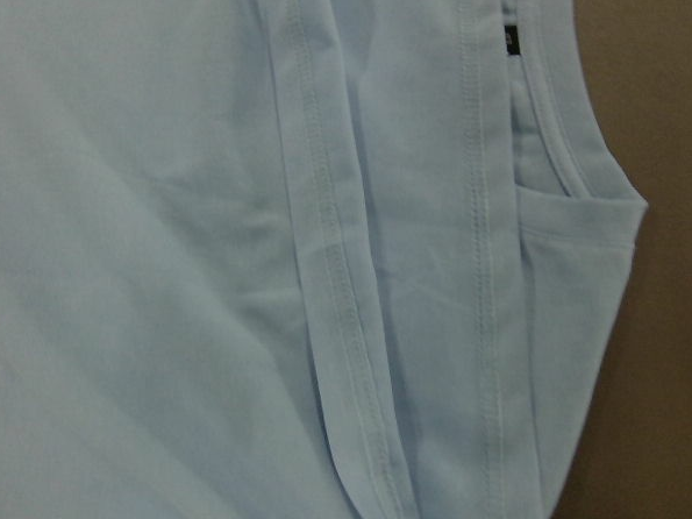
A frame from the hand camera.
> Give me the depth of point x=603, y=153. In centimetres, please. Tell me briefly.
In camera coordinates, point x=603, y=153 has a depth of 23.5 cm.
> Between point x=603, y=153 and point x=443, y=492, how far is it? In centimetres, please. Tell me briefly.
As the crow flies, point x=443, y=492 to point x=603, y=153 is 15.7 cm.
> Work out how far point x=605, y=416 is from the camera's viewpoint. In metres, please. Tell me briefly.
From the lens, point x=605, y=416 is about 0.206 m away.
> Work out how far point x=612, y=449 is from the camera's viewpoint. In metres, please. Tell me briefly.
From the viewpoint of this photo, point x=612, y=449 is 0.203 m away.
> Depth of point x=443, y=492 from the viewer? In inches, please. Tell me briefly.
Point x=443, y=492 appears at a camera distance of 8.0 in.
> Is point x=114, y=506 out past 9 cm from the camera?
Yes
